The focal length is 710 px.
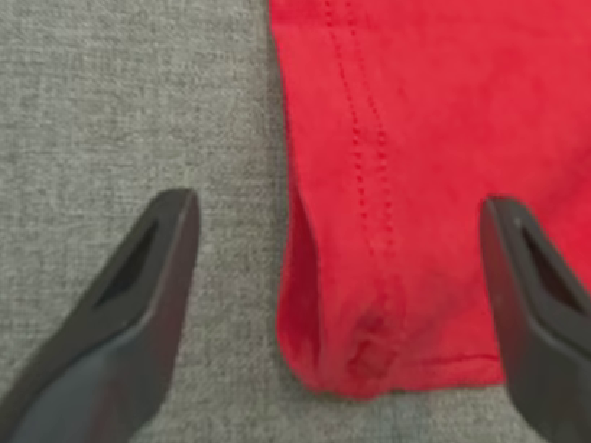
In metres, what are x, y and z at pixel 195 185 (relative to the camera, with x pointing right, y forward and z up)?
(-0.017, 0.121, 0.006)

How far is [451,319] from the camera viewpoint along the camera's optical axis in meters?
0.12

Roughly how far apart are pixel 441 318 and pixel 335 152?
0.03 m

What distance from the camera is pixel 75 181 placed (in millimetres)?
117

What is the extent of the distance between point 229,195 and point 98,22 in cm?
4.0

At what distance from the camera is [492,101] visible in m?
0.14

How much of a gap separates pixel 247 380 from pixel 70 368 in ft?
0.14

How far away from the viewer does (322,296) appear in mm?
113

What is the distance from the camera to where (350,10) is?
0.448 ft

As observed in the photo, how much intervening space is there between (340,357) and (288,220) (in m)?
0.03

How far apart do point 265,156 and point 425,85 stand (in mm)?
35

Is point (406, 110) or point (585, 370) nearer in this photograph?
point (585, 370)

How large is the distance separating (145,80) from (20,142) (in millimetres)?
24

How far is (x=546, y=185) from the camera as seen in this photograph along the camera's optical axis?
0.13 meters

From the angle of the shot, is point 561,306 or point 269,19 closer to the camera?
point 561,306

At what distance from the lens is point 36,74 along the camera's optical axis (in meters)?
0.12

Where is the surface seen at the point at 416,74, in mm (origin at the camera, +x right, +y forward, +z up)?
(24, 134, 29)

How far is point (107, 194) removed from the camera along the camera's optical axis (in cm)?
11.7

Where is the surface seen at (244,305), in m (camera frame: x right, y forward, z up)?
(-0.008, 0.117, -0.014)

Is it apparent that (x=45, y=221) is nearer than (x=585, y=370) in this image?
No

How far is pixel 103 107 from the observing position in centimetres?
12.2
